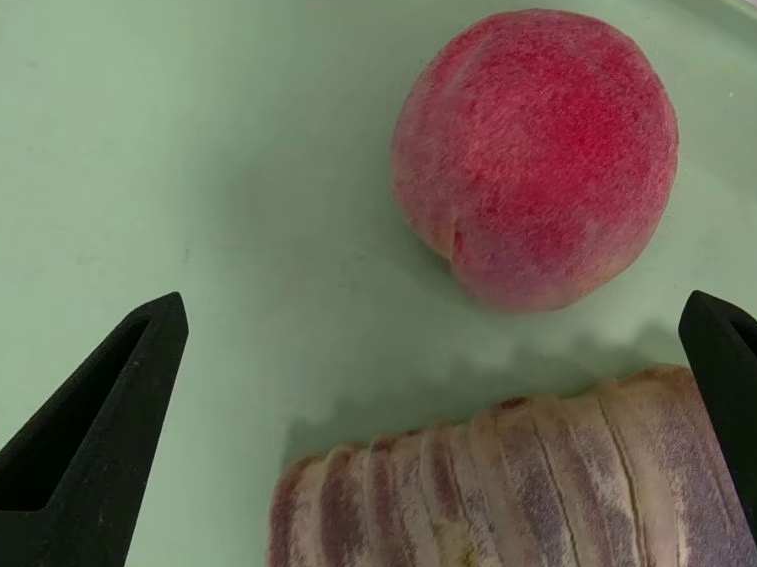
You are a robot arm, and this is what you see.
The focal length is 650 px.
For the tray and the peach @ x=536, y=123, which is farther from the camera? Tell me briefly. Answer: The tray is the more distant one.
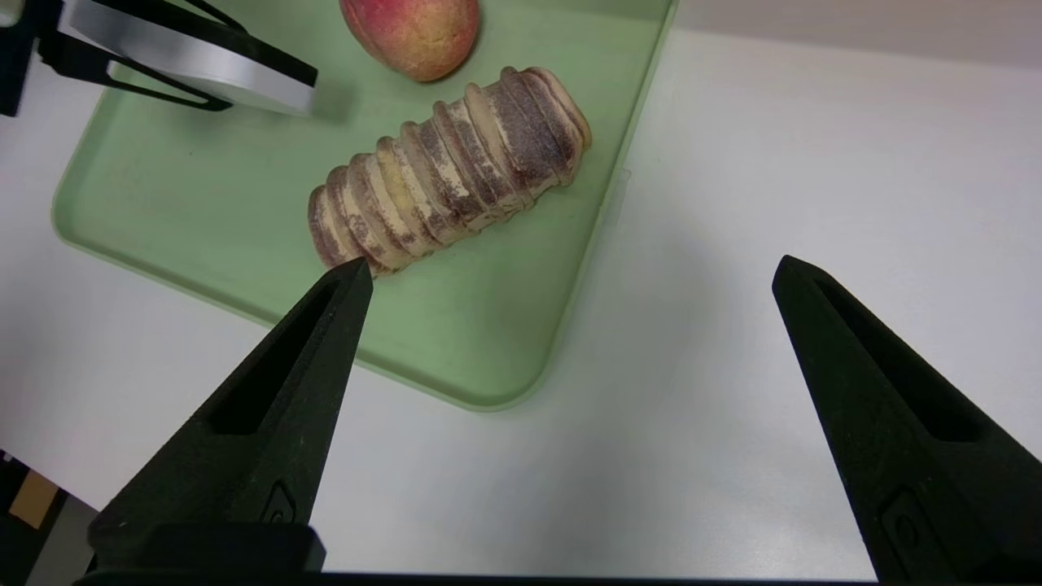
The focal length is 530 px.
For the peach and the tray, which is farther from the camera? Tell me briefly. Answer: The tray is the more distant one.
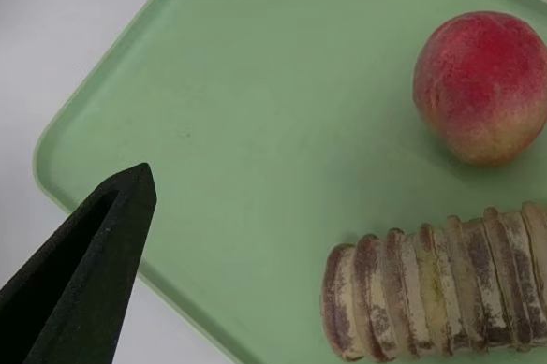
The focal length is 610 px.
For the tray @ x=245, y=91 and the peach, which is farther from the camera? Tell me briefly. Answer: The tray is the more distant one.
